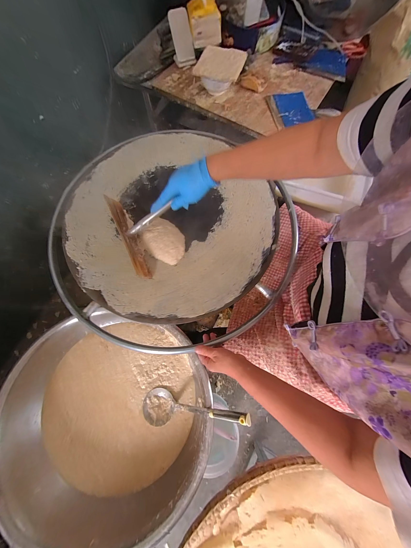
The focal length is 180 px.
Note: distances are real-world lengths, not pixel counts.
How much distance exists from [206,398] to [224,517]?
253 mm

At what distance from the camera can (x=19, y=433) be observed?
52.7 cm

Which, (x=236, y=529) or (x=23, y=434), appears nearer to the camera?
(x=236, y=529)

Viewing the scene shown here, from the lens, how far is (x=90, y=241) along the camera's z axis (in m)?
0.47

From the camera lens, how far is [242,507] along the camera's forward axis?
430 mm

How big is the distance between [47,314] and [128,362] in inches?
26.87

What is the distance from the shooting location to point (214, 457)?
703mm

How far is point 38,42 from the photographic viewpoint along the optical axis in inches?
23.28

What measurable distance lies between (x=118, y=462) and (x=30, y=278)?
2.836 feet

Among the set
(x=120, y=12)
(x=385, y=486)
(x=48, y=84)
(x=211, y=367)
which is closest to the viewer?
(x=385, y=486)

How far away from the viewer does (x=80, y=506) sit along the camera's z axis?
1.613 feet

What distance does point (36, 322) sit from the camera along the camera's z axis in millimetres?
955

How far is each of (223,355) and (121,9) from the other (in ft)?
5.05

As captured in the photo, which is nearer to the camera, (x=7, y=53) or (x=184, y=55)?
(x=7, y=53)

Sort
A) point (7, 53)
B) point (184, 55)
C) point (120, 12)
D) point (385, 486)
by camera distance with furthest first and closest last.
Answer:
1. point (120, 12)
2. point (184, 55)
3. point (7, 53)
4. point (385, 486)

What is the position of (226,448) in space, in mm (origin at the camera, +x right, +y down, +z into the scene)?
(85, 688, 698)

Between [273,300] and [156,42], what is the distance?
3.601ft

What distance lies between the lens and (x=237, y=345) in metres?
0.49

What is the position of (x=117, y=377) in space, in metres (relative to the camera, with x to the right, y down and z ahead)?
(-0.306, 0.361, 0.624)

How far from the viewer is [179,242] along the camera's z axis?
0.45 meters

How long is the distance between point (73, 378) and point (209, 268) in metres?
0.63

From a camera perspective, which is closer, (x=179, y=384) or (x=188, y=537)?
(x=188, y=537)

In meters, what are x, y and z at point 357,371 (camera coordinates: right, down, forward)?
(0.182, 0.116, 0.211)
